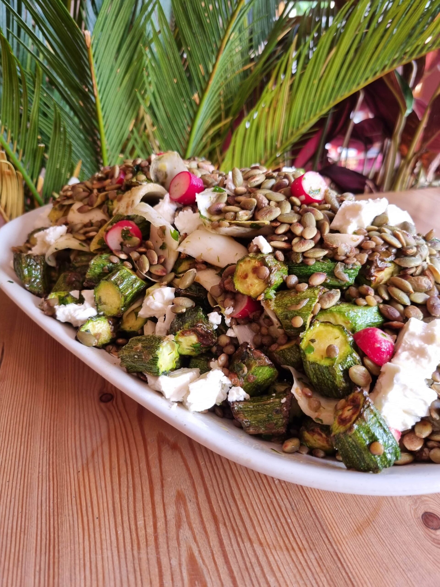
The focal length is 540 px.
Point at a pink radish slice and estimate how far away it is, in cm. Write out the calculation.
Location: (375, 344)
Edges: (359, 331), (391, 357)
Size in pixels = √((391 - 359)² + (357 - 331)²) = 41 px
Real size ≈ 2.3 cm
Distance = focal length · real size / size in pixels = 540 · 2.3 / 41 = 30.3 cm
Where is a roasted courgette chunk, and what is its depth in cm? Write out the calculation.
Location: (363, 435)
Edges: (345, 398), (380, 471)
Size in pixels = √((380 - 345)² + (471 - 398)²) = 81 px
Real size ≈ 4.0 cm
Distance = focal length · real size / size in pixels = 540 · 4.0 / 81 = 26.7 cm
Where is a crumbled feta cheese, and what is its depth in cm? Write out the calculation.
Location: (357, 214)
Edges: (330, 226), (387, 200)
Size in pixels = √((387 - 330)² + (226 - 200)²) = 63 px
Real size ≈ 3.9 cm
Distance = focal length · real size / size in pixels = 540 · 3.9 / 63 = 33.4 cm
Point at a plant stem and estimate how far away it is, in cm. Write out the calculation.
Location: (97, 98)
Edges: (86, 30), (106, 164)
Size in pixels = √((106 - 86)² + (164 - 30)²) = 135 px
Real size ≈ 13.5 cm
Distance = focal length · real size / size in pixels = 540 · 13.5 / 135 = 54.0 cm
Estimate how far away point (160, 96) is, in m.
0.557
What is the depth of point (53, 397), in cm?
36.6
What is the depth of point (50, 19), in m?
0.454
